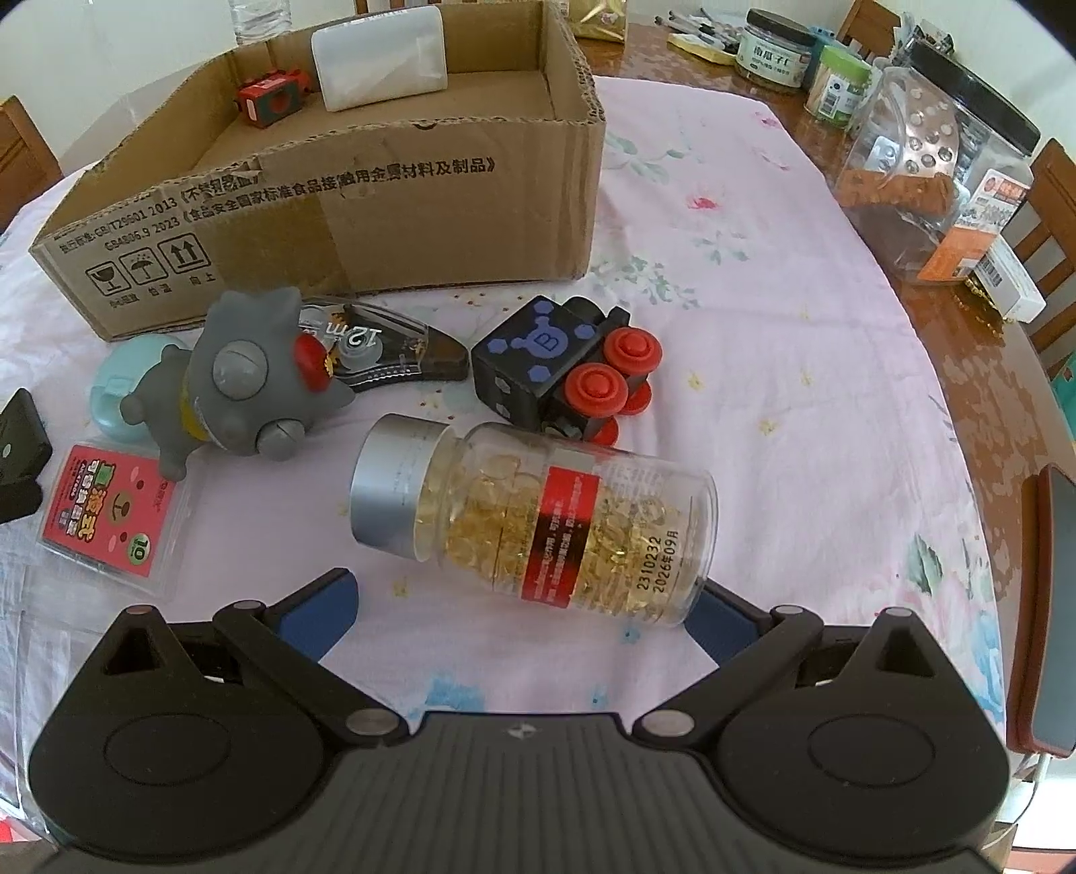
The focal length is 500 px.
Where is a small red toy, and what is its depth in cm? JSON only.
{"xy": [268, 101], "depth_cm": 24.0}
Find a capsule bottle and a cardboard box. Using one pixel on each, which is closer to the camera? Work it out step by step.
Capsule bottle: pixel (538, 521), depth ~ 11.6 cm
Cardboard box: pixel (377, 208), depth ~ 15.3 cm
Compare the depths: 11.6 < 15.3
Closer: capsule bottle
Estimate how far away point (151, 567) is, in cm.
13.7
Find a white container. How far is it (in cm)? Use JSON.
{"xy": [379, 57], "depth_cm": 22.8}
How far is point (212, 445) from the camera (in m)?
0.164
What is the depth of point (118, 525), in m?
0.142
